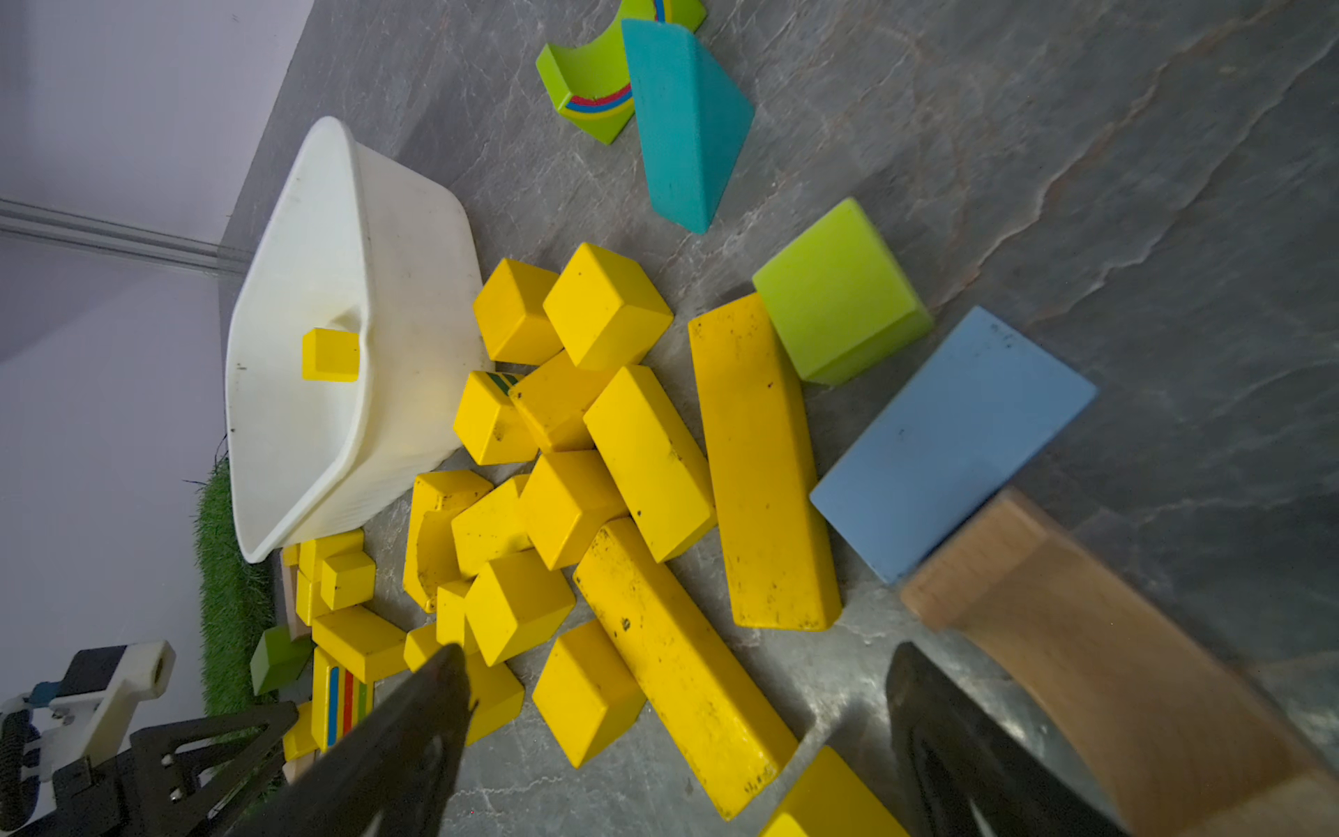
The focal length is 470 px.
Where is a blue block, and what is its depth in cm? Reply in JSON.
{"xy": [992, 396], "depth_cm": 10.4}
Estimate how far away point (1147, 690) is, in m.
0.09
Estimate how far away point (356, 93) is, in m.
0.37
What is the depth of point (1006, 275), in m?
0.12
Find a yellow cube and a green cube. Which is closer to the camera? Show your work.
Yellow cube: pixel (607, 309), depth ~ 15.8 cm
Green cube: pixel (844, 303), depth ~ 11.0 cm
Comparison: 11.0 < 15.8
Closer to the camera: green cube
